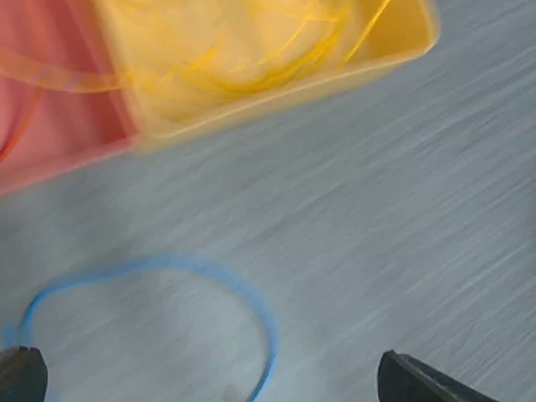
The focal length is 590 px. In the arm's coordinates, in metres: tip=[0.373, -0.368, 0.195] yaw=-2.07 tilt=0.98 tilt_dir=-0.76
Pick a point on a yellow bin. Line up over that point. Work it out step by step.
Yellow bin: at (233, 26)
Where the gripper would land: (94, 341)
Gap right in the image ~ 0.075 m
Gap up in the image ~ 0.181 m
Image right, in the arm's axes = (cos(yaw), sin(yaw)) = (cos(-2.07), sin(-2.07)) = (-0.479, -0.878)
Image up, in the arm's axes = (-sin(yaw), cos(yaw)) = (0.878, -0.479)
Move = gap right * image right + gap up * image up = 0.075 * (-0.479, -0.878) + 0.181 * (0.878, -0.479) = (0.123, -0.153) m
Goal = tip + move = (0.373, -0.368) + (0.123, -0.153) = (0.496, -0.521) m
Length of the move = sqrt(0.123**2 + (-0.153)**2) = 0.196 m
Lined up already (within 0.02 m)? 0.196 >= 0.02, so no
